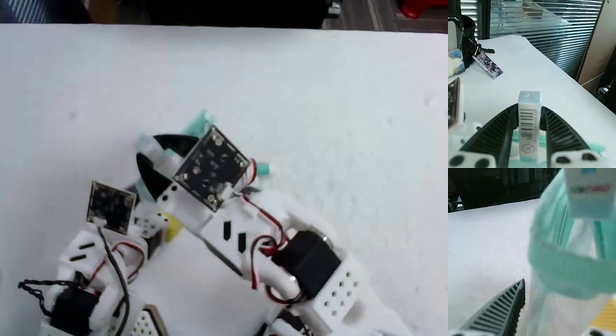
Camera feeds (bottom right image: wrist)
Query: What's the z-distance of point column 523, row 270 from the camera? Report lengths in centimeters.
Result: 31.2 cm
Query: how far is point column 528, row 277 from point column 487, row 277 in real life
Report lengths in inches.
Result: 3.0 in
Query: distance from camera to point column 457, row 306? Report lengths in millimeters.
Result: 262 mm
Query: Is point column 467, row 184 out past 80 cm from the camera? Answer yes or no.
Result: no
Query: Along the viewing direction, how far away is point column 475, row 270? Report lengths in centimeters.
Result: 31.5 cm
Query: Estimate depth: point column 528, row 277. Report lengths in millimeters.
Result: 298 mm
